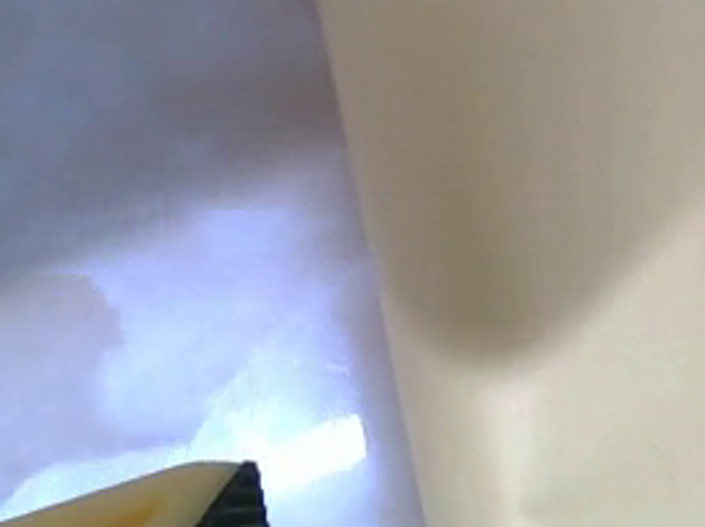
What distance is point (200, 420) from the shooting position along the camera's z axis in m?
0.135

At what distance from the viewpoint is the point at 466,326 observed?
14.0cm

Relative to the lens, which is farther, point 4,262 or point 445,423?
point 445,423

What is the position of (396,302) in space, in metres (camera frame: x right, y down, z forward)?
(0.006, 0.005, 0.136)

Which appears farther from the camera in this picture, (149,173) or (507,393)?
(507,393)

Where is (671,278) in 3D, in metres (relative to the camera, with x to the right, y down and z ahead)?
(0.045, 0.002, 0.146)

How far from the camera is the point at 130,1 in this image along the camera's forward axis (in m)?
0.116

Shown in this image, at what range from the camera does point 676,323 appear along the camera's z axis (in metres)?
0.149

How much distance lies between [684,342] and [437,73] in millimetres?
56

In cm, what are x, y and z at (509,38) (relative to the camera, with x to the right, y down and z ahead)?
(2.0, -2.8, 12.8)

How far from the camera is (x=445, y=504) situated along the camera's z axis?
0.485ft

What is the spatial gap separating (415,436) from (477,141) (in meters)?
0.040

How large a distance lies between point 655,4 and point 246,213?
0.192ft

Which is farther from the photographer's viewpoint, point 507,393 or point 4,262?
point 507,393

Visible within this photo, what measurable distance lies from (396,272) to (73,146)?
0.041 meters

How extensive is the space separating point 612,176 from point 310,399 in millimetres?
49

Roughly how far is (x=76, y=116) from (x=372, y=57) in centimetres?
3.4

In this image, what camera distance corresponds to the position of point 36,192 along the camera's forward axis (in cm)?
12.1

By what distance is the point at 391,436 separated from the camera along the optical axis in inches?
5.60

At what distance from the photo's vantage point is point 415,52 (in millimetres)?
126

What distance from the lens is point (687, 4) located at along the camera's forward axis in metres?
0.133
